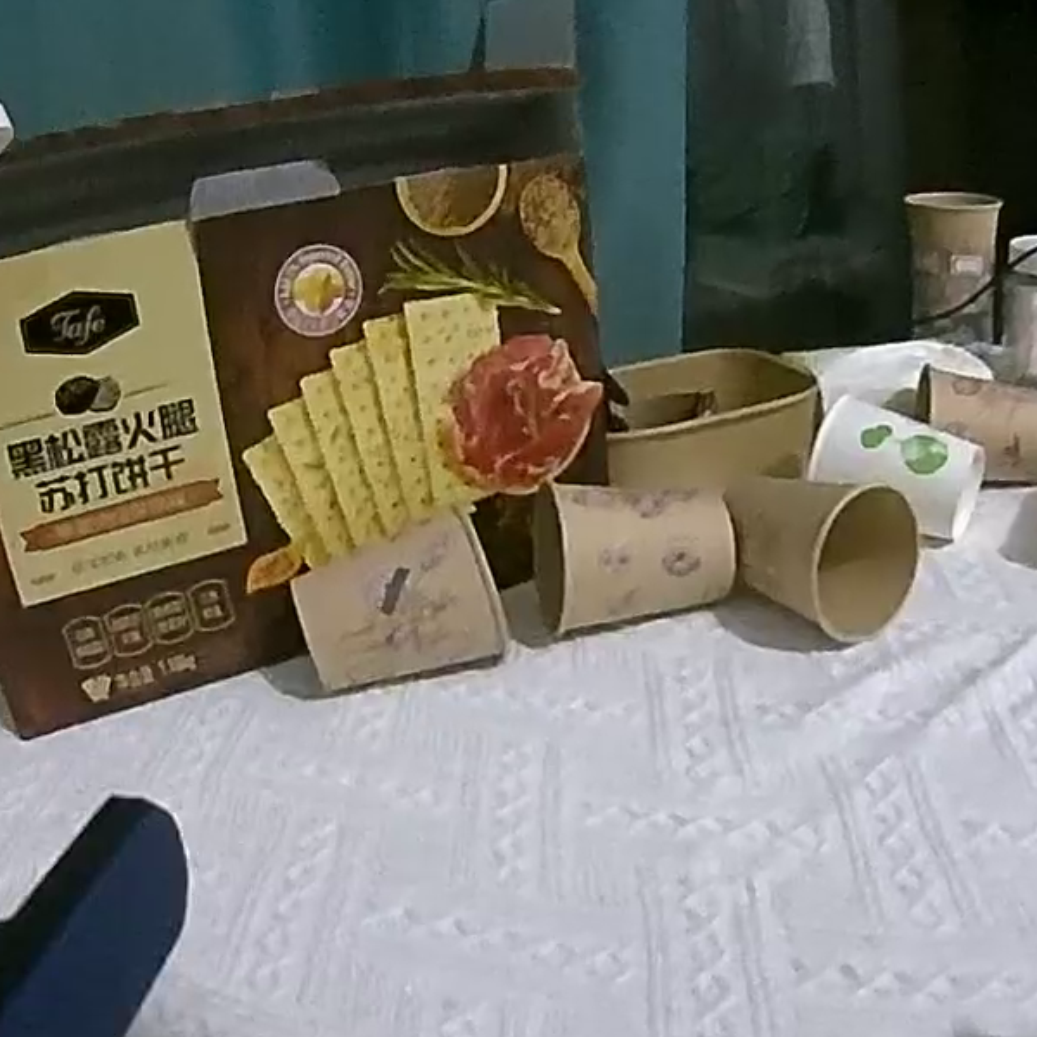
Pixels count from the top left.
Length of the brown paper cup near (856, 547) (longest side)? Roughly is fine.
About 9 cm

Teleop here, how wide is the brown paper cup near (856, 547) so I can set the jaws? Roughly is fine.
About 6 cm

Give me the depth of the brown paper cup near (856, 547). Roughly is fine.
About 50 cm

